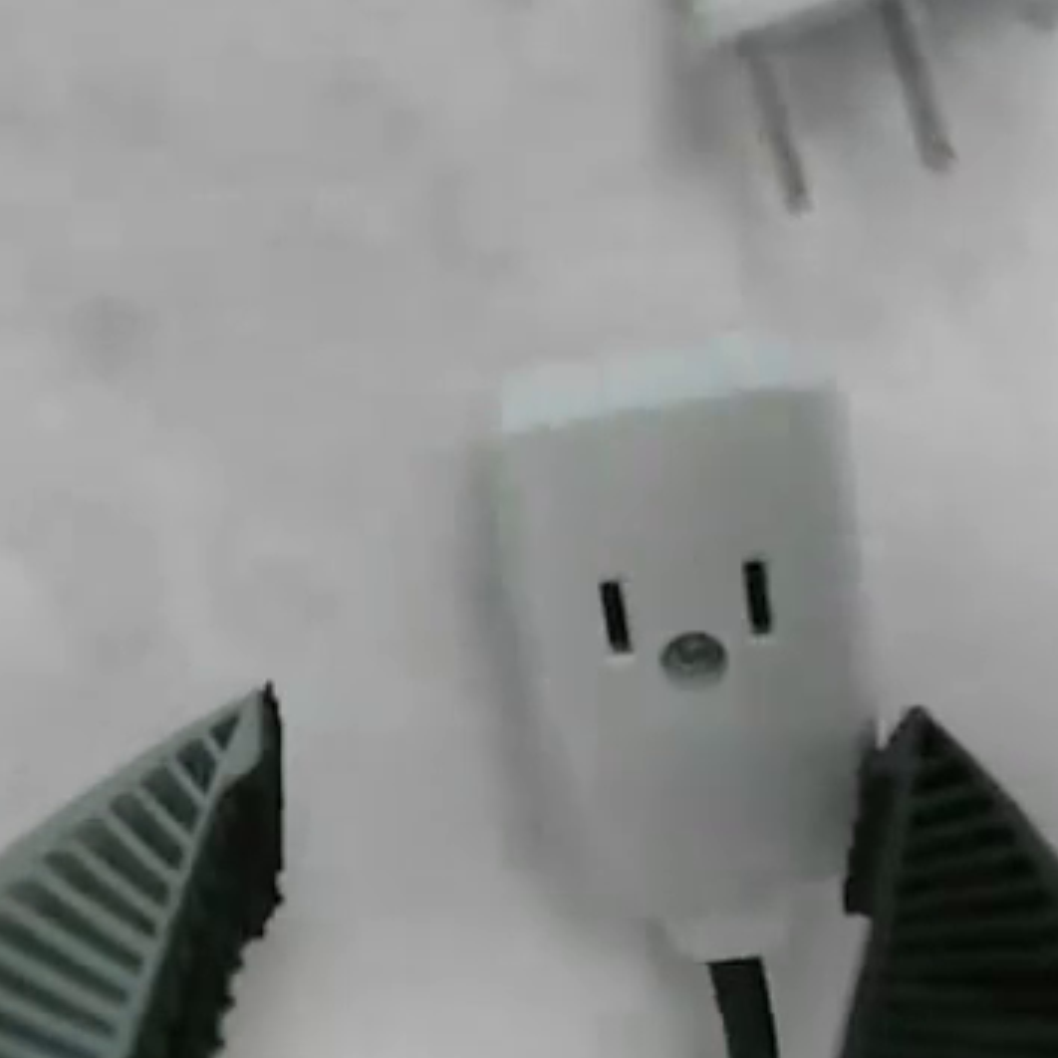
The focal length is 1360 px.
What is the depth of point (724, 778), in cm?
12.0
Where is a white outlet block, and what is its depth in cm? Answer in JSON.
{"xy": [673, 488], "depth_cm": 11.5}
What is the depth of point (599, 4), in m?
0.12
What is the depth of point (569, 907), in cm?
13.1
